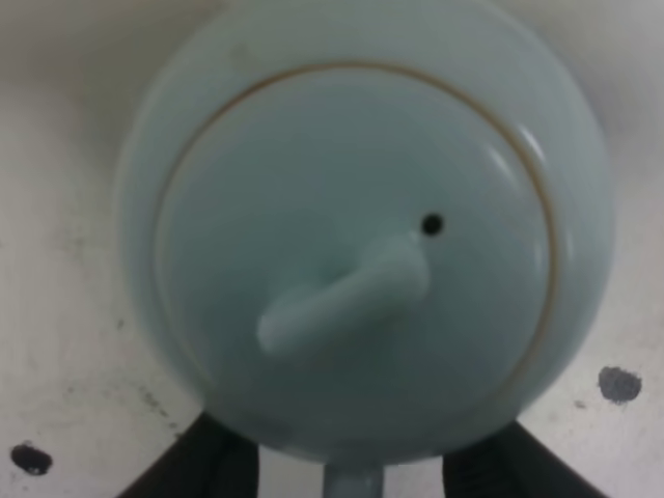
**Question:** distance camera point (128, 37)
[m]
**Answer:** 0.141 m.

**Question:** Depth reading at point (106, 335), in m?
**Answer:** 0.162 m.

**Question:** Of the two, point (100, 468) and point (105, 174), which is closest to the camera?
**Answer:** Point (105, 174).

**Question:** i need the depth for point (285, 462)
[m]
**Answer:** 0.169 m.

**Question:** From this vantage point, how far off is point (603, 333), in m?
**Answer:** 0.151 m.

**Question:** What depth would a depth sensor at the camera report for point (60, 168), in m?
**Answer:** 0.151 m.

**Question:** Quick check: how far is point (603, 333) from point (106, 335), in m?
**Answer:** 0.123 m.

